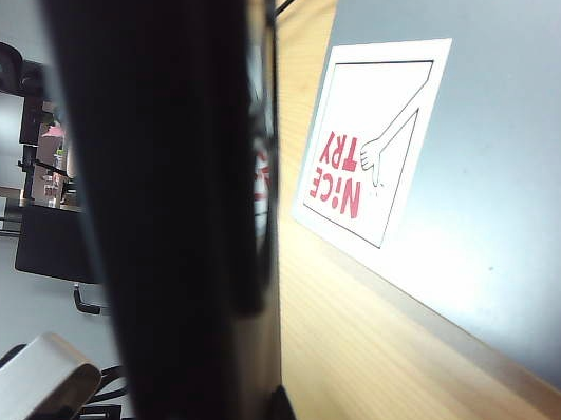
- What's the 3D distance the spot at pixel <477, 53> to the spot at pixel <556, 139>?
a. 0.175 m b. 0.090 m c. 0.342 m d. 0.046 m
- d.
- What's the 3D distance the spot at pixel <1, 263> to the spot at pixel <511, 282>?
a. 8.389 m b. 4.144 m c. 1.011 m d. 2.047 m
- b.
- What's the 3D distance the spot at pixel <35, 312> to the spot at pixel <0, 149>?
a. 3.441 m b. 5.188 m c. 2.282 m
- c.
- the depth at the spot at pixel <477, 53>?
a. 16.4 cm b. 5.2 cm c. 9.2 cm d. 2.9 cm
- a.
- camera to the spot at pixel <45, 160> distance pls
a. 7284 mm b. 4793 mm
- b.
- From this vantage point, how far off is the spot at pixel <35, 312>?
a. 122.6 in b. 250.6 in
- a.
